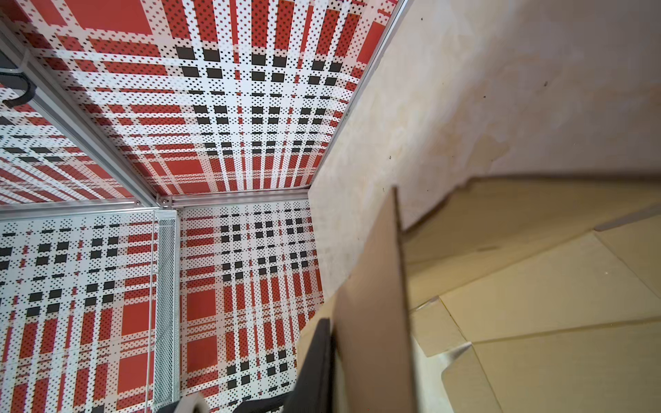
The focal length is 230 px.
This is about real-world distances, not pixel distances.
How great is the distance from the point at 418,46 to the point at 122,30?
36.9cm

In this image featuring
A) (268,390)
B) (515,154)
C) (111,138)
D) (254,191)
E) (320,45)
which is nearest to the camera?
(515,154)

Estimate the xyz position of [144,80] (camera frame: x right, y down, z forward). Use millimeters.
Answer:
(-294, -176, 356)

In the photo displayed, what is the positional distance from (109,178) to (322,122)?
525mm

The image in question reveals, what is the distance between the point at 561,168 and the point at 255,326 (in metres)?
0.742

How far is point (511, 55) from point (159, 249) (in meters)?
0.803

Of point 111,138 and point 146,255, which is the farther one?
point 146,255

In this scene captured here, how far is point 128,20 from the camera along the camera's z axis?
28.4 cm

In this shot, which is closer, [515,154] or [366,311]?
[366,311]

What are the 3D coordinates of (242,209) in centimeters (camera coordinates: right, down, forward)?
(-30.9, 2.4, 77.4)

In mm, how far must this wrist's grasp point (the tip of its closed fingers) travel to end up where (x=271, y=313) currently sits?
688

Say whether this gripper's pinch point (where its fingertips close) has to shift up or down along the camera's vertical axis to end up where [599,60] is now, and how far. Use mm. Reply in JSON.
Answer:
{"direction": "up", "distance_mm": 129}

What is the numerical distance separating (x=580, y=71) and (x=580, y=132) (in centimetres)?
3.5

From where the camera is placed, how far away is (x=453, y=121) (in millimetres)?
234

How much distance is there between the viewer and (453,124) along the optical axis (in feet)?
0.764

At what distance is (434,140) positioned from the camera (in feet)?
0.847

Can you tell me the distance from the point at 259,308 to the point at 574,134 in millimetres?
747

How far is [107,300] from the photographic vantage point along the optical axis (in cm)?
59.1

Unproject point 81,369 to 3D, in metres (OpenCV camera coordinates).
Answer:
(-0.589, 0.366, 0.537)

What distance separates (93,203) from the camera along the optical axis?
2.060 feet

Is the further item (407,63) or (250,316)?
(250,316)

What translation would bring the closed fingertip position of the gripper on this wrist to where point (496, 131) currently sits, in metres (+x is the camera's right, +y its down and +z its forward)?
(0.136, -0.106, 0.100)

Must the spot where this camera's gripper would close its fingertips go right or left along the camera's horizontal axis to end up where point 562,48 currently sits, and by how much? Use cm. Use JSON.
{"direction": "right", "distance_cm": 15.0}

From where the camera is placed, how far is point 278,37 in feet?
1.149

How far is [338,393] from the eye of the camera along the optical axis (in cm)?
6.0

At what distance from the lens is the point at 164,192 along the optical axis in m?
0.664

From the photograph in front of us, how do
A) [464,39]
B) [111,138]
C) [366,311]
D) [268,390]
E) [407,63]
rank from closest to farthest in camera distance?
[366,311] → [464,39] → [407,63] → [111,138] → [268,390]
